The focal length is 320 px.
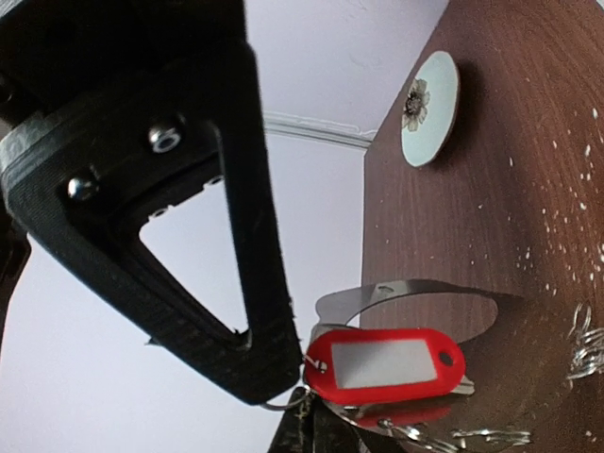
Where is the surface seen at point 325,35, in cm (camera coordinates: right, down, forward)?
(3.1, -43.6, 59.5)

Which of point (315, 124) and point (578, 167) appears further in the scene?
point (315, 124)

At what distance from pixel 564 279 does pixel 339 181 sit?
69.7cm

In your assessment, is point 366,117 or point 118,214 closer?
point 118,214

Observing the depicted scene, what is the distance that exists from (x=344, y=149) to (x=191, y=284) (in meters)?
0.57

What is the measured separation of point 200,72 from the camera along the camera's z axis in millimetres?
54

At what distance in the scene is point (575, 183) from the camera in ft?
0.65

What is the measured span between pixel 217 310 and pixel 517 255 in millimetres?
615

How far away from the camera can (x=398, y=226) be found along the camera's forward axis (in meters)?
0.58

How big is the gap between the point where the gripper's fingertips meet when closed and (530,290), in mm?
248

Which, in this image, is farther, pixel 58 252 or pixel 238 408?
pixel 238 408

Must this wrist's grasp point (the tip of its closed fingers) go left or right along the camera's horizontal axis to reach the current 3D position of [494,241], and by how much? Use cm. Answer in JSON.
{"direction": "right", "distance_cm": 19.8}

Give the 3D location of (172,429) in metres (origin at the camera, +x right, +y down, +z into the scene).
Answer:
(-0.313, 0.437, 0.579)

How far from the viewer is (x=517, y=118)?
0.28 metres

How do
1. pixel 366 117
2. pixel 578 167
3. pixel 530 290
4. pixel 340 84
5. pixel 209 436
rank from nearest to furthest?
pixel 578 167, pixel 530 290, pixel 209 436, pixel 340 84, pixel 366 117

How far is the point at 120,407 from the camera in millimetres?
574

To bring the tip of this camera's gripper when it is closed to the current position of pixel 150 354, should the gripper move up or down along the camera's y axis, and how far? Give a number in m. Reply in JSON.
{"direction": "down", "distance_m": 0.219}

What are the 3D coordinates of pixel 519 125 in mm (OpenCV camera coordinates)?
(222, -118, 274)

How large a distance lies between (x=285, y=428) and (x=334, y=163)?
0.85 meters

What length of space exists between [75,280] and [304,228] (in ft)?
2.02

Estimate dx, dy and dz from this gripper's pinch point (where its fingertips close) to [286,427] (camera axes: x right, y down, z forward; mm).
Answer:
(-7, -6, -26)

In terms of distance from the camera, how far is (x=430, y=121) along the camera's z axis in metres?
0.47

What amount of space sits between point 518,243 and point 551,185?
6.7 centimetres

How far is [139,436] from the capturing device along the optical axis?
1.828 feet

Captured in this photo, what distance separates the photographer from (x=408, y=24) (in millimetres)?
534

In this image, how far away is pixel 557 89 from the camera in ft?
0.71

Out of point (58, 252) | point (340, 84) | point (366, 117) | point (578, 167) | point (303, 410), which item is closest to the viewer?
point (58, 252)
